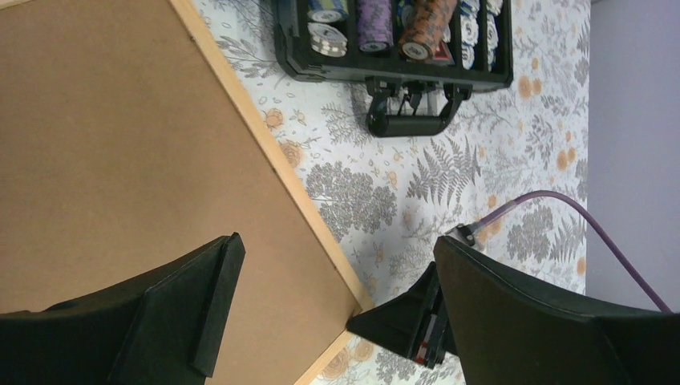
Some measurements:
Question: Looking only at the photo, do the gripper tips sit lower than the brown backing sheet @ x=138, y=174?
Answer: Yes.

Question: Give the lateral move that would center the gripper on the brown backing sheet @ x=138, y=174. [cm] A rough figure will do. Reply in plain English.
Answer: From here, 16 cm left.

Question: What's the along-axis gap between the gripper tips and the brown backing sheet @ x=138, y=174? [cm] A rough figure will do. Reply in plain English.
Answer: Roughly 11 cm.

